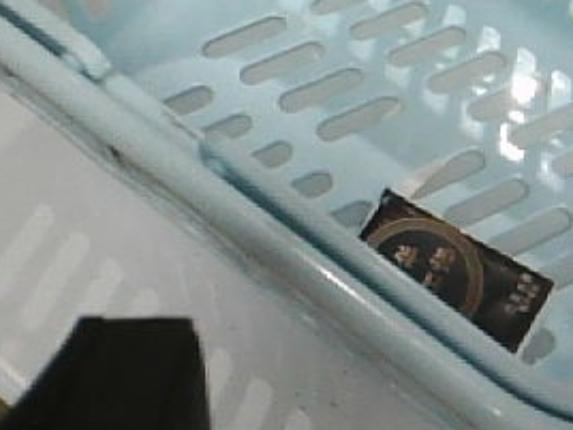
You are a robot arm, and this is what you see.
Operator: Give me the range from the camera to the spot at (396, 116). Use cm. Number only.
Robot: 44.1
Operator: Which has the larger distance to the camera, the spot at (298, 266) or the spot at (268, 379)?
Robot: spot at (268, 379)
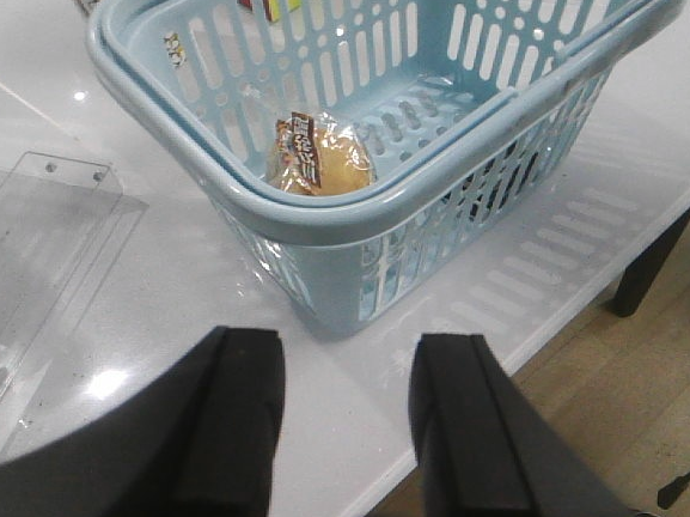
Operator: Give me the range from the camera to the spot at (506, 114). Use cm. Number only.
Robot: 26.9
Operator: Which has the larger distance to the camera, the spot at (187, 183) or the spot at (108, 73)?
Robot: spot at (187, 183)
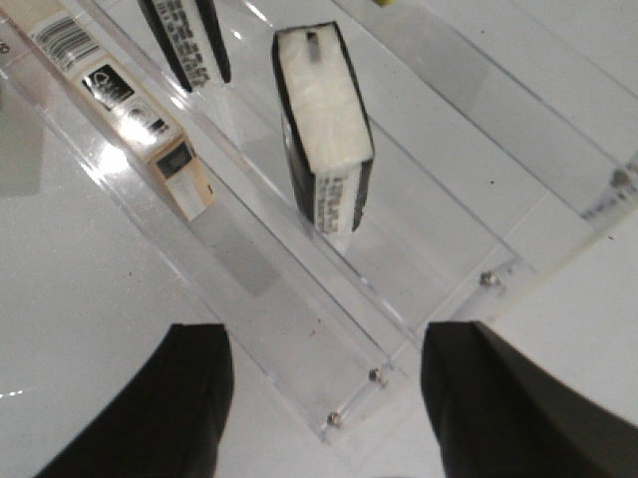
Operator: Give me the range from the camera to the spot at (269, 76). Use cm. Number only.
Robot: 33.4
Operator: Which has the larger distance to the camera, the spot at (389, 437) or the spot at (29, 81)?
Robot: spot at (29, 81)
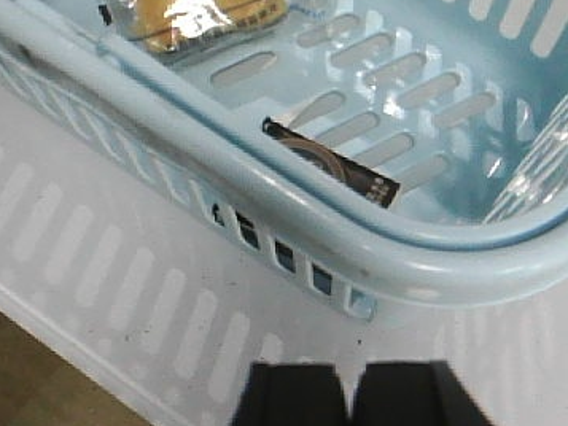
Operator: Give me the range from the camera to the spot at (19, 40). Use cm. Number only.
Robot: 21.6
Operator: Which has the larger distance to the camera, the spot at (403, 53) or the spot at (557, 367)?
Robot: spot at (403, 53)
